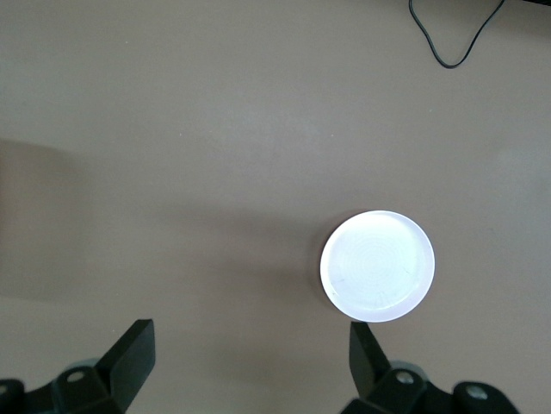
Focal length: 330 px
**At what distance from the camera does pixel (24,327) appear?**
Looking through the camera, pixel (24,327) is about 56.0 cm away.

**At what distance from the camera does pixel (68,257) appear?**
Looking through the camera, pixel (68,257) is about 54.8 cm away.

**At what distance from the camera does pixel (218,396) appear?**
Looking through the camera, pixel (218,396) is about 57.8 cm away.

